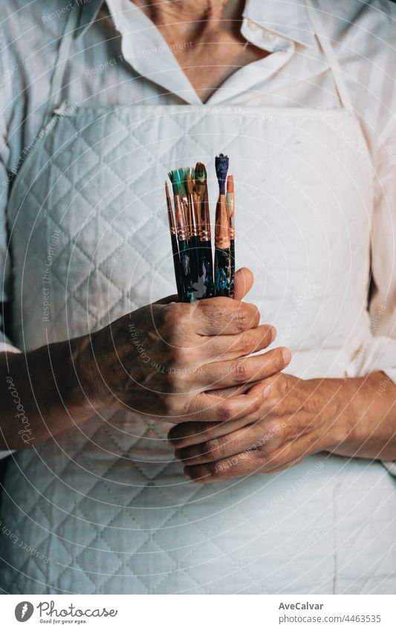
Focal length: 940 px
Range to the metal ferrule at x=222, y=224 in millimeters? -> 627
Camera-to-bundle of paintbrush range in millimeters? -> 627
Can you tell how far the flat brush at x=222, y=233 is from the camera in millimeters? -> 630
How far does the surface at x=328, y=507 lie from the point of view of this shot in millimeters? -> 725
